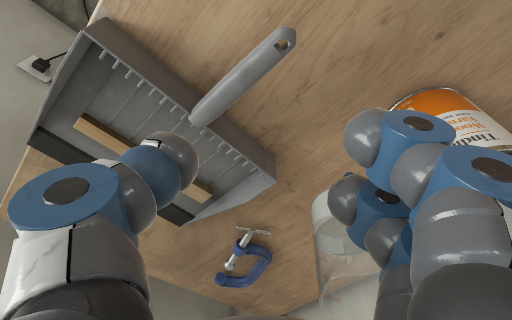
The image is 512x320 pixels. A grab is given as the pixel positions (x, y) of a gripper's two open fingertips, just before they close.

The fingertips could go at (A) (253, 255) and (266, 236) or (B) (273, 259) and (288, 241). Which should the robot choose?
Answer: A

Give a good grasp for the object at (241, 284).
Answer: [[226, 252], [273, 260]]

